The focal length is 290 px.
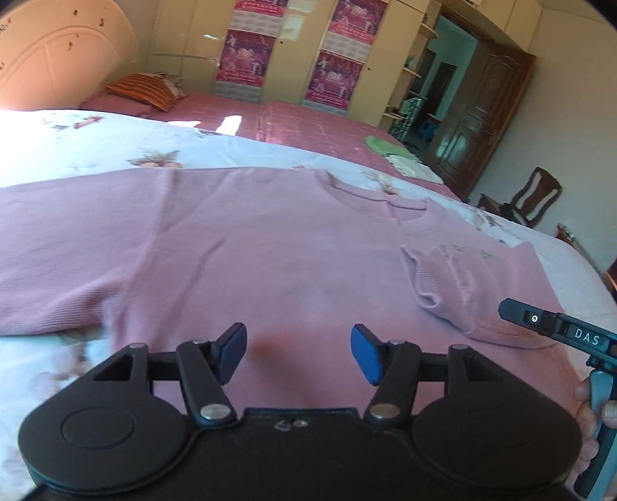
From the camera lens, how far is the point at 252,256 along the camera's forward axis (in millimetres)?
218

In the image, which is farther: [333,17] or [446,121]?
[446,121]

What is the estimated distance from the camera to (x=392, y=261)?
272 mm

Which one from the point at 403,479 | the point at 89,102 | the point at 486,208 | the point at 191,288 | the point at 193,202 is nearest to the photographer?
the point at 403,479

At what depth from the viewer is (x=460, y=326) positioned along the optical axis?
0.229 meters

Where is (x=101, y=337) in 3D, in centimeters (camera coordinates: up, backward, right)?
(-4.6, -13.8, -12.0)

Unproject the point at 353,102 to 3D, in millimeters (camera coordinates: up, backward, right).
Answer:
(1368, -2179, 442)

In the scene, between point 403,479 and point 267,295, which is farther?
point 267,295

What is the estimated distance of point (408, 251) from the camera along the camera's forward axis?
0.281 meters

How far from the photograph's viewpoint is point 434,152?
10.477 ft

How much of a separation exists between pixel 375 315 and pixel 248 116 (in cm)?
149.2

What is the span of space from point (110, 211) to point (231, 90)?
2.244 meters

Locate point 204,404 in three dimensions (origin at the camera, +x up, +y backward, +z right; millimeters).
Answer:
(-35, -61, -24)

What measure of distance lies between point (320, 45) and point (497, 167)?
207.6 cm

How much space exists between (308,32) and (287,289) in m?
2.335

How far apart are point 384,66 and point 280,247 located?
97.61 inches

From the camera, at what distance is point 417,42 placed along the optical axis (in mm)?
1970

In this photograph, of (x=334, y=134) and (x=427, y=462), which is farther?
(x=334, y=134)

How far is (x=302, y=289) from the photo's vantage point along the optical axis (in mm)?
210

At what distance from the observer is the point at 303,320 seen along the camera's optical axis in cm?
19.1

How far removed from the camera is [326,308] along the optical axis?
0.668 ft

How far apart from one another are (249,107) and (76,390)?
183.2 cm

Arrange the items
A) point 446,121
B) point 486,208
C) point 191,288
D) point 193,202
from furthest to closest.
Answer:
point 446,121
point 486,208
point 193,202
point 191,288
